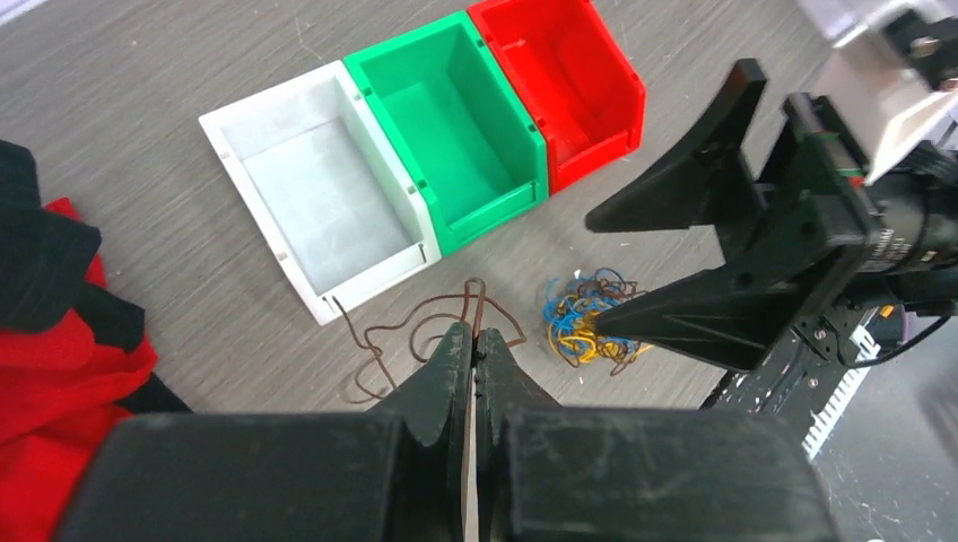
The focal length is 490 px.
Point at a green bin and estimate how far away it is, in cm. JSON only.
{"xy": [460, 130], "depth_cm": 49.2}
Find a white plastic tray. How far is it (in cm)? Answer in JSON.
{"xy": [297, 138], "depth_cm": 45.4}
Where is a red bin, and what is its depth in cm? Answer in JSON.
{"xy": [576, 84], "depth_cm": 52.3}
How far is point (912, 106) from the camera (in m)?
0.169
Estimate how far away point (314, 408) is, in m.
0.425
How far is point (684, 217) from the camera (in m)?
0.292
